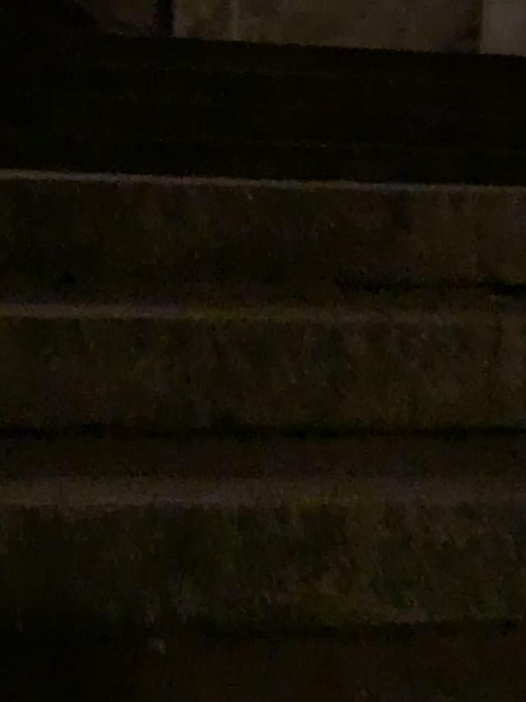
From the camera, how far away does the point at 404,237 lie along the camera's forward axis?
79.2 inches

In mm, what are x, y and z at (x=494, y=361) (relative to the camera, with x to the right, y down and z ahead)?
(333, 15, 1701)

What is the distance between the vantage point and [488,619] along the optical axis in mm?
1422

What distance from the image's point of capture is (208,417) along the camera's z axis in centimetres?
166

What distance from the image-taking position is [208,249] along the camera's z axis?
6.37 ft

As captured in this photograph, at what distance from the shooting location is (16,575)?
4.42ft

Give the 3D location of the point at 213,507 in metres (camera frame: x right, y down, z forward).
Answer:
(-0.06, 0.18, 1.38)

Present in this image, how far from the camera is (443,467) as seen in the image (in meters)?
1.54

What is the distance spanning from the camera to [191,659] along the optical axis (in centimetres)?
134

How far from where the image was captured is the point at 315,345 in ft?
5.50

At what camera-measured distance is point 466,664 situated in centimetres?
133
